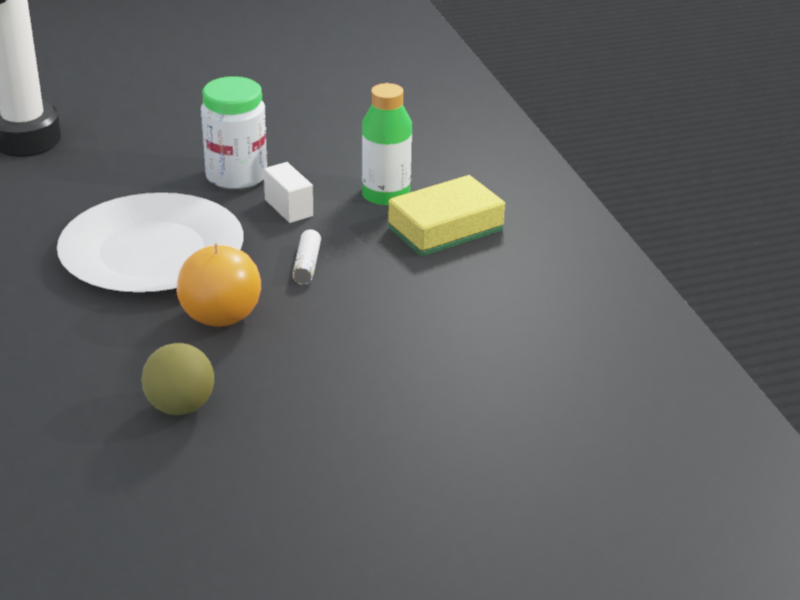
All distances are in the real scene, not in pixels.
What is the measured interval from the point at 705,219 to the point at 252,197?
1800 mm

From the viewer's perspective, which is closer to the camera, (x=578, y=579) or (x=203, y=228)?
(x=578, y=579)

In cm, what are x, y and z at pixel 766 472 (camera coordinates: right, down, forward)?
(28.1, 13.2, 105.5)

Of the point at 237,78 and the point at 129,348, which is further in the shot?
the point at 237,78

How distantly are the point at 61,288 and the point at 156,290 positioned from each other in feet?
0.307

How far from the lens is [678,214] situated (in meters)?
3.000

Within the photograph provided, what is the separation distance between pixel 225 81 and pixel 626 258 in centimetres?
43.1

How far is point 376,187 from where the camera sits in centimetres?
136.3

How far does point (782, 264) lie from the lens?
9.328 feet

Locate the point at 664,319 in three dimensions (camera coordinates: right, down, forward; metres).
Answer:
(0.234, 0.017, 1.219)

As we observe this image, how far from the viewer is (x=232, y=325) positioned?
1.200m

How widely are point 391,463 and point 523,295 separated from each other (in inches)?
10.16

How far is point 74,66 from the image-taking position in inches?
63.72

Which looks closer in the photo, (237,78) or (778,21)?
(237,78)

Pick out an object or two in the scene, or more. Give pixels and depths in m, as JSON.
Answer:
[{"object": "ball", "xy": [177, 379], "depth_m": 1.063}, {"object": "bottle", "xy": [386, 146], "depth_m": 1.334}]

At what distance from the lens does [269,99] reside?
155.7 cm

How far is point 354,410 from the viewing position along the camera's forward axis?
1108 millimetres

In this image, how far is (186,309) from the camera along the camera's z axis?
3.864ft
